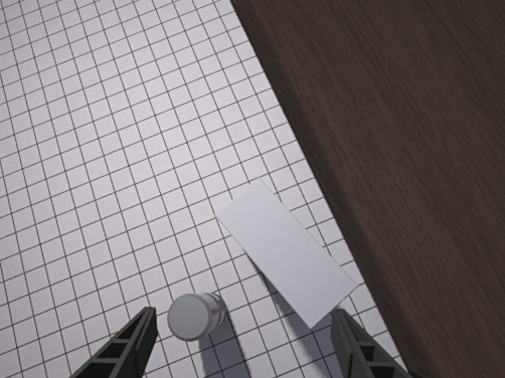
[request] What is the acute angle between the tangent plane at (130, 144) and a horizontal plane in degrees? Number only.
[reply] 0
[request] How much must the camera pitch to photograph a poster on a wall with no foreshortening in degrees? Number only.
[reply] 74
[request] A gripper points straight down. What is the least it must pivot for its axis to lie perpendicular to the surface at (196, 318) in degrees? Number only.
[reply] 0
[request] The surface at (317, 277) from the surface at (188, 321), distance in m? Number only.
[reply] 0.183
